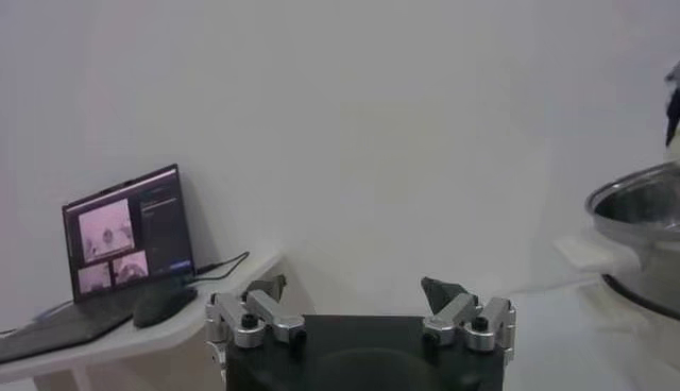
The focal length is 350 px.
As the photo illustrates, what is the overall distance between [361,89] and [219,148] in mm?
335

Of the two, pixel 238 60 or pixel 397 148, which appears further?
pixel 238 60

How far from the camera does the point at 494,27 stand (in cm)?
61.1

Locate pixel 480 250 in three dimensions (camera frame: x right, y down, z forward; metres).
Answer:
(0.266, 0.102, 0.668)

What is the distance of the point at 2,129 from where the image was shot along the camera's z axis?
901 millimetres

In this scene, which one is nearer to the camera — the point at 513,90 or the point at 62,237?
the point at 513,90

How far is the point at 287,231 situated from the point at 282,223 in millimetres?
20

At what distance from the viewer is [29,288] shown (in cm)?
94.9

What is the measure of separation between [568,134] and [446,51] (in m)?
0.260

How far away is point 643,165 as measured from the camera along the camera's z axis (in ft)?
1.932

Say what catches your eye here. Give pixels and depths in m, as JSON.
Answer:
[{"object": "laptop", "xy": [128, 234], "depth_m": 0.811}]

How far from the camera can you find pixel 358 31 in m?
0.665

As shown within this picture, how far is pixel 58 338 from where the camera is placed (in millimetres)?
564

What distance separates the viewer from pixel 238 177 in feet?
2.504

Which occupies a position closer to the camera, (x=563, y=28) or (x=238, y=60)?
(x=563, y=28)

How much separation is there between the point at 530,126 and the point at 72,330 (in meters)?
0.869

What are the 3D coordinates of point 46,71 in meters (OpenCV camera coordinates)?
(-0.722, -0.306, 0.845)

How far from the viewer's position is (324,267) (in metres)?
0.743
